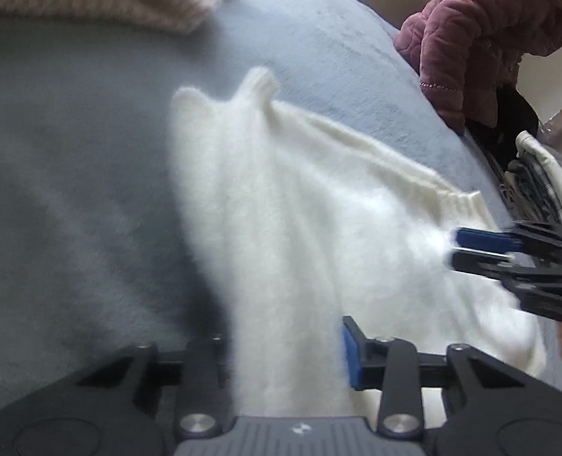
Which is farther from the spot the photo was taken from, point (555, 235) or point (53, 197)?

Point (555, 235)

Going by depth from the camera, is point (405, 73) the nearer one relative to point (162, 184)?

No

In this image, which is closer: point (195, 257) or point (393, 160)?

Point (195, 257)

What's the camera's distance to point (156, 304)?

0.160 metres

